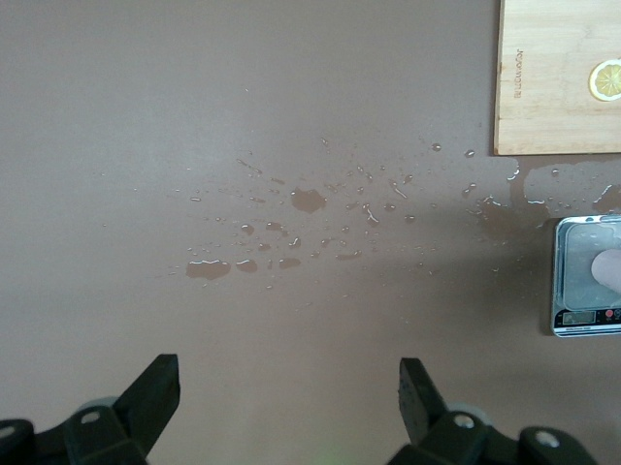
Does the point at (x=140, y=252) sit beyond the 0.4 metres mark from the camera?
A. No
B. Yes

B

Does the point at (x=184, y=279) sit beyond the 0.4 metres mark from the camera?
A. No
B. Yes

B

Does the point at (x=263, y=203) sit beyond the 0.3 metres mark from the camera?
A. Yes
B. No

A

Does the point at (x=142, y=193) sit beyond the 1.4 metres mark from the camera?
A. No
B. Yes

A

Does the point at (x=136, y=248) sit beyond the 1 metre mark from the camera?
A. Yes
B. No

B

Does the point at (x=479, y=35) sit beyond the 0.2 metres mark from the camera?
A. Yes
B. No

A

